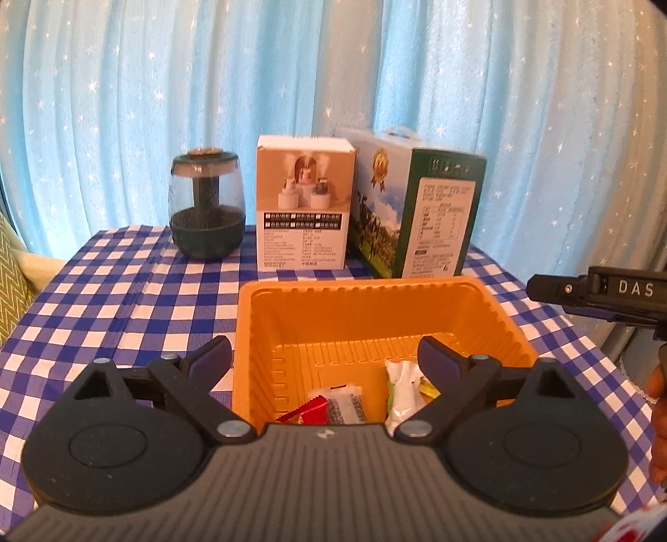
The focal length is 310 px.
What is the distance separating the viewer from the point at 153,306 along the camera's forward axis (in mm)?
354

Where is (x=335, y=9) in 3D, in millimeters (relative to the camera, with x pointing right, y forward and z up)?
(23, 503, 550)

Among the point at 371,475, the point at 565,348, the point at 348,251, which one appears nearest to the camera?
the point at 371,475

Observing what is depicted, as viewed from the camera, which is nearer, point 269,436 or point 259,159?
point 269,436

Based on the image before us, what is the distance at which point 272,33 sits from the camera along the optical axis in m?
0.52

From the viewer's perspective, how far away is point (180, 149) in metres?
0.65

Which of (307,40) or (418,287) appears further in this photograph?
(307,40)

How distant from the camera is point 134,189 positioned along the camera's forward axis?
701 millimetres

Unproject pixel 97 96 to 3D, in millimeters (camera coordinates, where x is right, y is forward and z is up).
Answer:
(-610, 573, 454)

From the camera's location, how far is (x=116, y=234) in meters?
0.52

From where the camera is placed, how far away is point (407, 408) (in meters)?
0.24

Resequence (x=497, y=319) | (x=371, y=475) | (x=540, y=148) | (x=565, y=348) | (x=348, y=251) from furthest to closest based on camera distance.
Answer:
(x=540, y=148)
(x=348, y=251)
(x=565, y=348)
(x=497, y=319)
(x=371, y=475)

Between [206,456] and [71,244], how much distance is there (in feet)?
3.64

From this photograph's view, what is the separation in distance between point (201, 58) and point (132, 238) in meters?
0.43

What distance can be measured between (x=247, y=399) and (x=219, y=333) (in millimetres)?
150

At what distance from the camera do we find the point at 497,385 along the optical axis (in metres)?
0.08

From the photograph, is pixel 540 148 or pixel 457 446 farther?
pixel 540 148

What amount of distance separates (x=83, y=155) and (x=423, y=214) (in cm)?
89.6

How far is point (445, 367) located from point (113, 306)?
40.0 centimetres

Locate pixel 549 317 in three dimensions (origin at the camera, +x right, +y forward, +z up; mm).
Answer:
(351, 391, -83)

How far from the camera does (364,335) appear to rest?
33.7cm

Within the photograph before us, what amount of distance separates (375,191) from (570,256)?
800 millimetres

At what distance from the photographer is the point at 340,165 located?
401 millimetres
